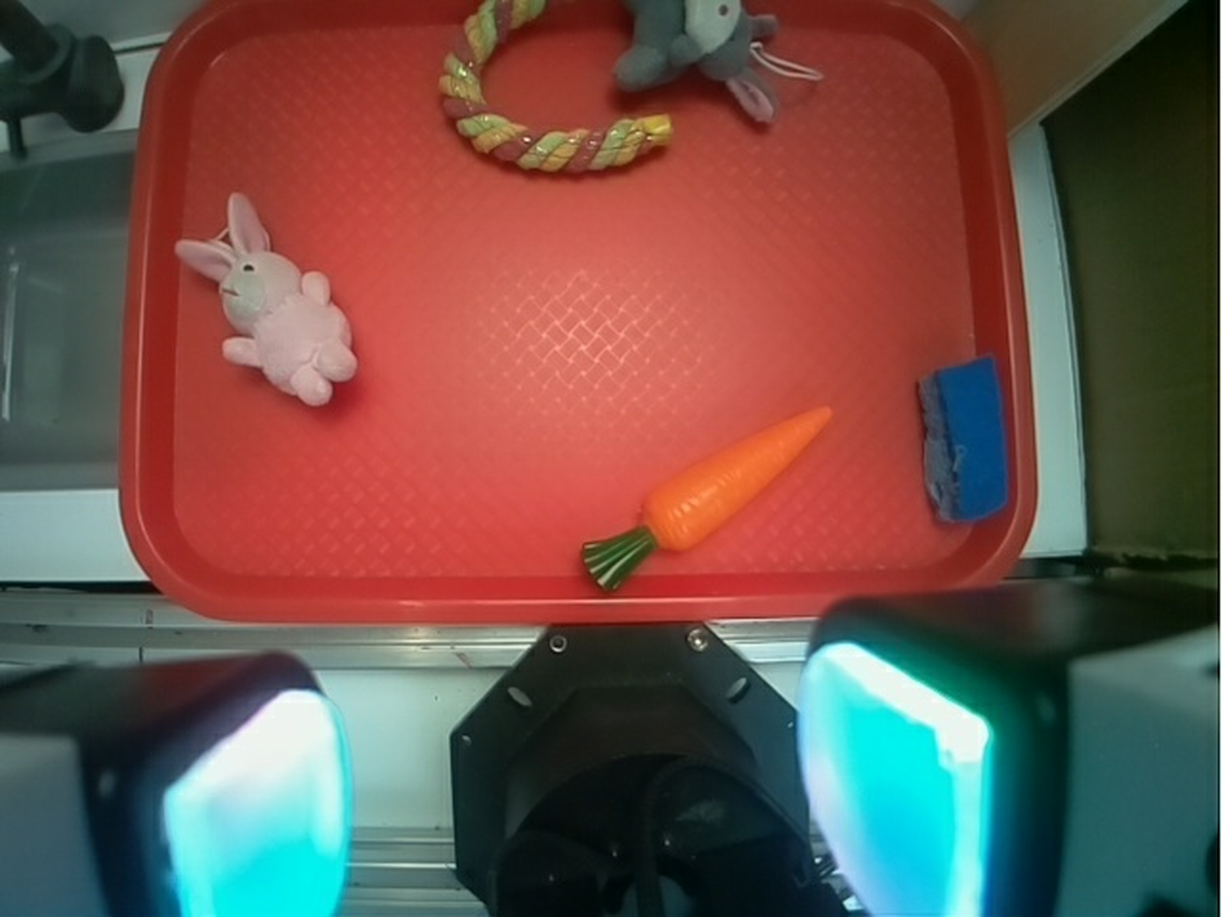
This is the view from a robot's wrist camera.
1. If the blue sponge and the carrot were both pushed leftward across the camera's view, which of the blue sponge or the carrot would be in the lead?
the carrot
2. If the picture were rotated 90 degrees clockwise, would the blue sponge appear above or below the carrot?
below
